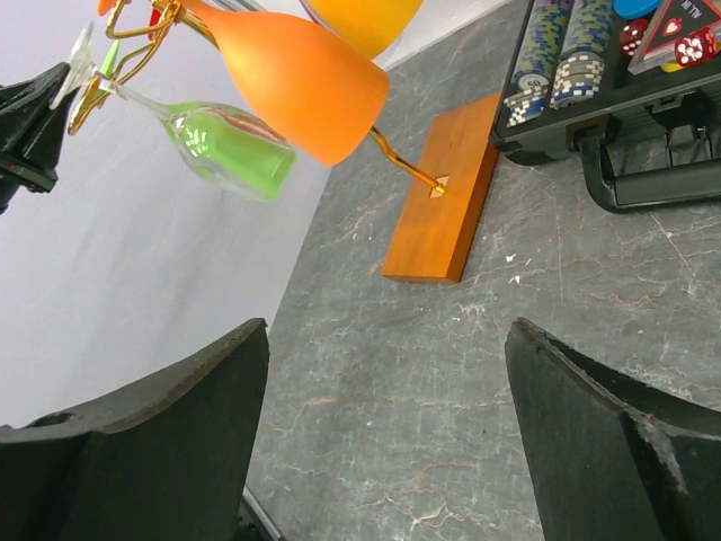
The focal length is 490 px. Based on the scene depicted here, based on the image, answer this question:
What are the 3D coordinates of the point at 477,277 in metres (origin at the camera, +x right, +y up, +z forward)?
(0.111, -0.007, 0.457)

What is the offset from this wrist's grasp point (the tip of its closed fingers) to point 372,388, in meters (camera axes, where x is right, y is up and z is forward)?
(0.006, -0.111, 0.382)

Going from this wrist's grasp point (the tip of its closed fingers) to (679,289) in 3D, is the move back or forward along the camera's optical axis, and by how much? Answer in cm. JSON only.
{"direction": "forward", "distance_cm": 14.5}

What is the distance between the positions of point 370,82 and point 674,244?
23.0cm

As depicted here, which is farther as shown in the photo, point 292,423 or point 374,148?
point 374,148

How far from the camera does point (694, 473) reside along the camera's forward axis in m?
0.054

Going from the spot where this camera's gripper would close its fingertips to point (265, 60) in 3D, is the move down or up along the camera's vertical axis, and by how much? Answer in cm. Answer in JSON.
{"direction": "up", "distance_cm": 15.0}

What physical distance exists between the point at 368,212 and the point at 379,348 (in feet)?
0.754

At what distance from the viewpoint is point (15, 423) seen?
0.747 meters

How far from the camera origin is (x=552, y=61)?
401 millimetres

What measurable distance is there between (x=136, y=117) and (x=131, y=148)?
0.051 m

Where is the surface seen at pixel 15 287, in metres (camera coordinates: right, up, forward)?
(-0.503, -0.026, 0.742)

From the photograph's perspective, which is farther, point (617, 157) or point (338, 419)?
point (338, 419)

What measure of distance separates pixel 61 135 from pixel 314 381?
0.394 m

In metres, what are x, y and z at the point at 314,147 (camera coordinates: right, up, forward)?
(-0.031, 0.086, 0.341)

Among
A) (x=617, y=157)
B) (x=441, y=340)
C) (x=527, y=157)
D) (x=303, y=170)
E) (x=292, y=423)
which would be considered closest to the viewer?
(x=617, y=157)

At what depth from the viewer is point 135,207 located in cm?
81.4

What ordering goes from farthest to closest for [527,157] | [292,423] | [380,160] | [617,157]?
[380,160]
[292,423]
[527,157]
[617,157]

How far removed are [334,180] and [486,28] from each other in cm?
35.3

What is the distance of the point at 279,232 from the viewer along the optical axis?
3.055 feet

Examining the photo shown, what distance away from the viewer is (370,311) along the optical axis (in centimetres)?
59.5

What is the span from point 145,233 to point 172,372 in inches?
31.07

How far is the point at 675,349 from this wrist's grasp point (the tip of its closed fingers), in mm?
229

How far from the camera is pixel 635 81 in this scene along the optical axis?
329mm

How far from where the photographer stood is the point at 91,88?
14.58 inches

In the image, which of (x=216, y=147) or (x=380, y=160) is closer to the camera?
(x=216, y=147)

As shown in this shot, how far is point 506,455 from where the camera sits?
0.356 meters
